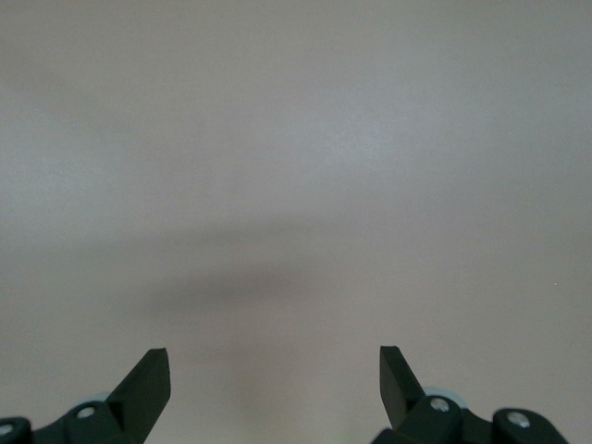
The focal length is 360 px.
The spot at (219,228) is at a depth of 62 cm.
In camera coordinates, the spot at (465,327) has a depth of 62 cm.
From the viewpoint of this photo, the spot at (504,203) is 59 cm away.
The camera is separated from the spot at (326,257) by 62 cm.
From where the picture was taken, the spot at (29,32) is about 58 cm away.
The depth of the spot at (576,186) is 58 cm.
